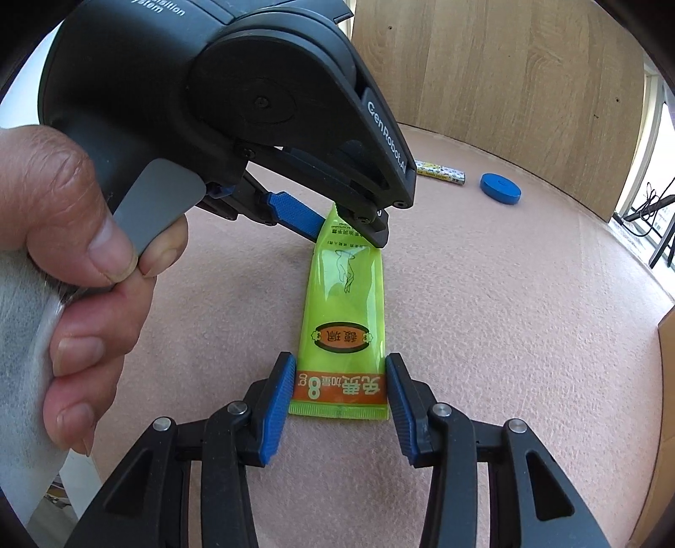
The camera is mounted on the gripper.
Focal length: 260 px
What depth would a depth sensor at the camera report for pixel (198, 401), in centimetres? 10.6 cm
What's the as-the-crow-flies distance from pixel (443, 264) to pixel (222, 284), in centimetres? 14.2 cm
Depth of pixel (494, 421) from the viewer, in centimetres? 9.7 cm
